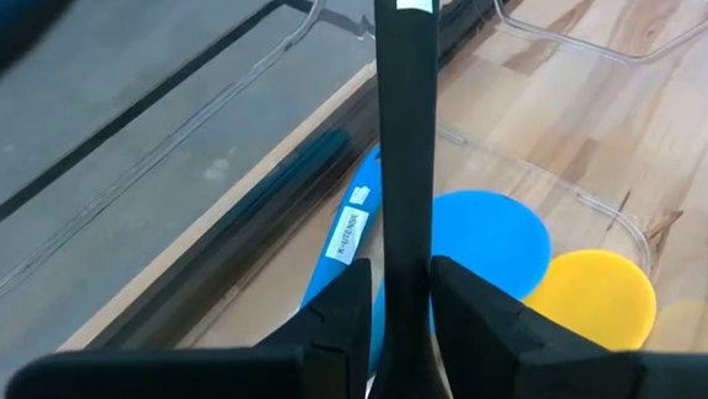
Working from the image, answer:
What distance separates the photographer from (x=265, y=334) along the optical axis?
0.18 m

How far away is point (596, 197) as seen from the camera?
7.43 inches

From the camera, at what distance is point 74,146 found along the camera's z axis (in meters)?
1.58

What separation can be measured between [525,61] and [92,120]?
6.043 feet

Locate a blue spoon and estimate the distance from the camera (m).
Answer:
(488,232), 0.157 m

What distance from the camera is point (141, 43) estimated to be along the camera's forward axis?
6.191ft

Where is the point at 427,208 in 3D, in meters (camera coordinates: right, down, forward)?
(0.020, 0.002, 0.108)

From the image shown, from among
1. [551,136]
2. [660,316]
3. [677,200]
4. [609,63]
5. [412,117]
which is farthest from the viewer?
[609,63]

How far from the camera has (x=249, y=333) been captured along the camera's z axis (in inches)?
6.98

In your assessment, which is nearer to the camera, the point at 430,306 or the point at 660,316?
the point at 430,306

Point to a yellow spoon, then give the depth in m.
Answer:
[600,294], 0.149 m

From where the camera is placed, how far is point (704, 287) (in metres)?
0.16

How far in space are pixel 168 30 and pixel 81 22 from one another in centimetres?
53.7

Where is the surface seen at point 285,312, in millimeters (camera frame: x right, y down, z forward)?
(-31, 51, 180)

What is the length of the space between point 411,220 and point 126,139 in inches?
67.75

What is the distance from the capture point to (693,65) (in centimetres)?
22.3

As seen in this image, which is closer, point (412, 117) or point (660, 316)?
point (412, 117)

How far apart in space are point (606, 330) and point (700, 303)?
52 millimetres

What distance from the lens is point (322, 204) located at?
8.23 inches
